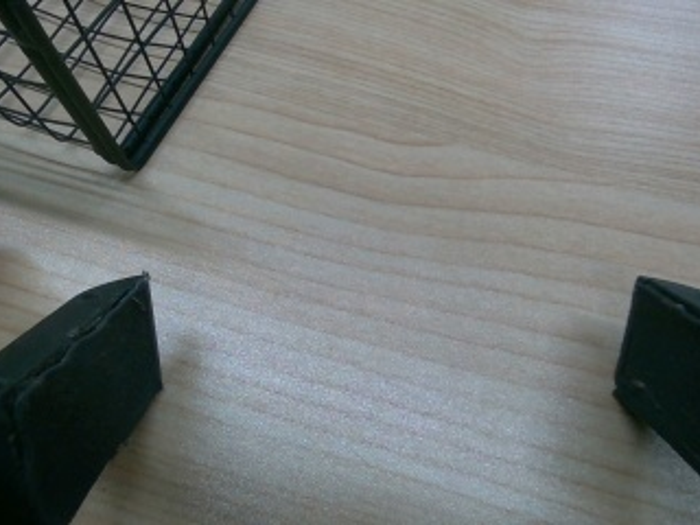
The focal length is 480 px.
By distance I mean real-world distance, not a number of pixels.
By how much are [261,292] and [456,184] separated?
0.054 m

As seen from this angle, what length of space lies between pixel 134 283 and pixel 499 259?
75mm

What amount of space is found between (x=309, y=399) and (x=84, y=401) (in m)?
0.042

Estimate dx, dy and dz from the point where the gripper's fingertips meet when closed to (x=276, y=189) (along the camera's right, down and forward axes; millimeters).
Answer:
(-26, -24, 4)

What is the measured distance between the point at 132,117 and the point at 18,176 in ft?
0.104

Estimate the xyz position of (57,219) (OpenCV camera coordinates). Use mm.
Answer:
(-70, -10, 112)

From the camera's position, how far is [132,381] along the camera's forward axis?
0.241 feet

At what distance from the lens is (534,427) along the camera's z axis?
9.1 cm

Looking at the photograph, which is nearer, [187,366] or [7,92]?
[187,366]

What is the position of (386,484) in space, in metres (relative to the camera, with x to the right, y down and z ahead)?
(0.007, 0.041, 0.087)

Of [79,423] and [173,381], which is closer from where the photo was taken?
[79,423]

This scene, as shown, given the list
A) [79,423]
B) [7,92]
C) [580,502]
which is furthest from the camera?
[7,92]

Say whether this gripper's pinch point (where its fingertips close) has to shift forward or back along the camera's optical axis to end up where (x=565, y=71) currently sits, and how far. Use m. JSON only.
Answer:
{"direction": "forward", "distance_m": 0.022}

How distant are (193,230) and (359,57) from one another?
70 mm

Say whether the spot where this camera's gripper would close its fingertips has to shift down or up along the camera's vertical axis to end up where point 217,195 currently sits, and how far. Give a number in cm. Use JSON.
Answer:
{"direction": "up", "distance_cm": 2.3}

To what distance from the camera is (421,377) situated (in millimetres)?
96

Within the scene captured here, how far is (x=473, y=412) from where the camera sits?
0.093 m

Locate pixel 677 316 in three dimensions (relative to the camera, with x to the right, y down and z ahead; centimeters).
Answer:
(4.9, 0.8, 7.1)

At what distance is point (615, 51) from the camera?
138 millimetres

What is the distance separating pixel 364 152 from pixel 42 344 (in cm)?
8.4

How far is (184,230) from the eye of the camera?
4.37 inches

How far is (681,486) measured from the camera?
0.284 feet

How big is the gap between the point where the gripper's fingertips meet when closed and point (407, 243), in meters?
0.013

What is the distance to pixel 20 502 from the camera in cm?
5.4

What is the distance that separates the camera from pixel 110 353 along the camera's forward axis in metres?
0.068

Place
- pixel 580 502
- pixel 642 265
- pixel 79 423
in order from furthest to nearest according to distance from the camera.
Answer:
pixel 642 265 > pixel 580 502 > pixel 79 423
